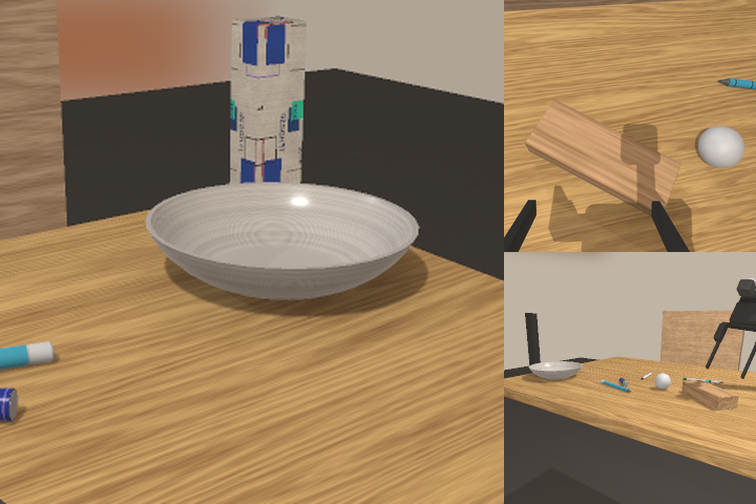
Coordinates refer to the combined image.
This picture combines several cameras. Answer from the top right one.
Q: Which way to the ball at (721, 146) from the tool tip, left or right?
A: Right for the ball at (721, 146).
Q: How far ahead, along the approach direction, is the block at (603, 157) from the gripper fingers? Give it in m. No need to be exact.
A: 0.05 metres along the approach axis.
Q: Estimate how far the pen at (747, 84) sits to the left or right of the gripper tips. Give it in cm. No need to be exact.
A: Should be 19 centimetres to the right.
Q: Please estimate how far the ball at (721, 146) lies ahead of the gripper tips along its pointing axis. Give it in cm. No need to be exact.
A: Around 6 centimetres to go.
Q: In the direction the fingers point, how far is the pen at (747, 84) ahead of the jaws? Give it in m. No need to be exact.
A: 0.13 metres along the approach axis.
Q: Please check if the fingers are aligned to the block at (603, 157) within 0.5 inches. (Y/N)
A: N
